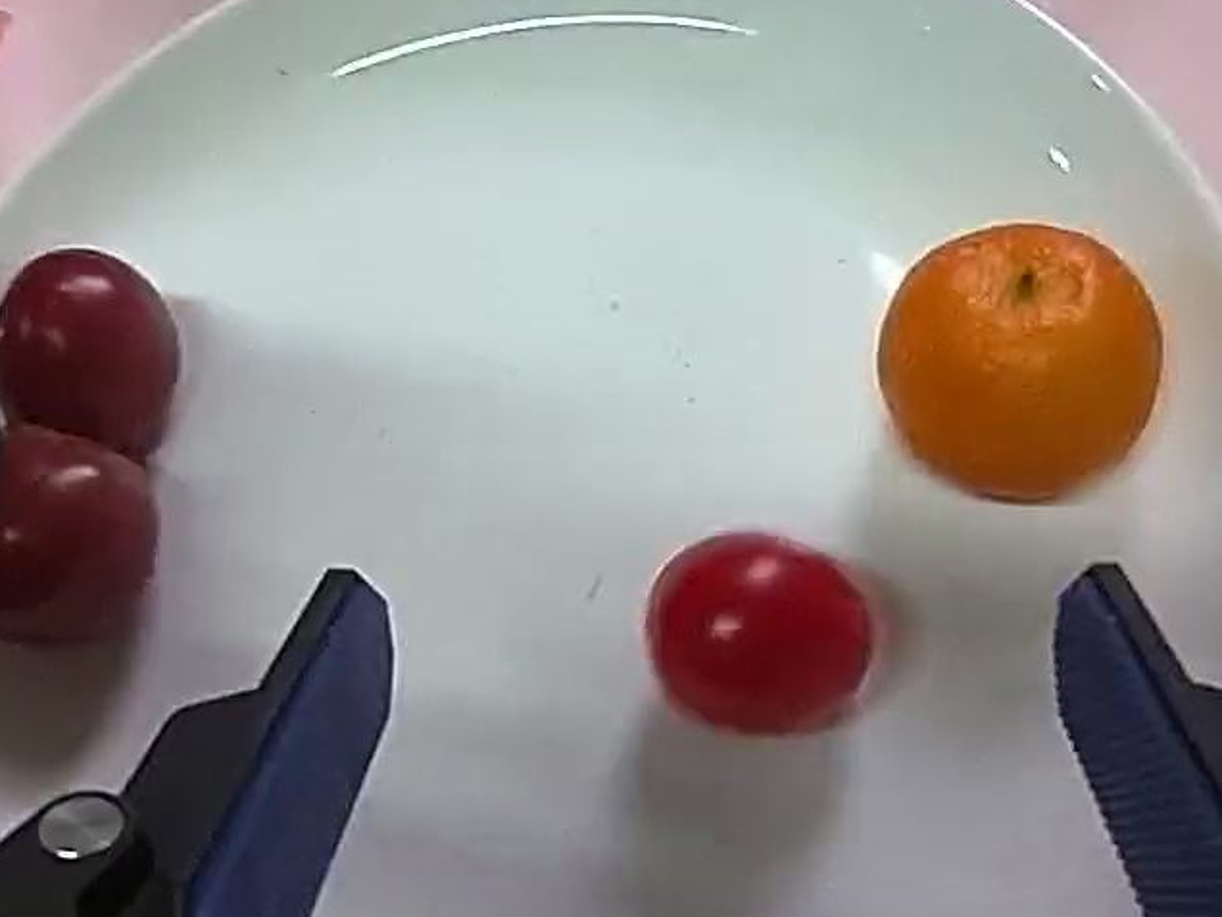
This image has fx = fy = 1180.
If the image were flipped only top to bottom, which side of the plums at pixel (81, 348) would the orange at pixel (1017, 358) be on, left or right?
Right.

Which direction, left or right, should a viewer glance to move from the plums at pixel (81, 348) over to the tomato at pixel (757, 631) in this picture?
Right.

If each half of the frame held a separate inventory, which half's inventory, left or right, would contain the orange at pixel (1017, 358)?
Right.

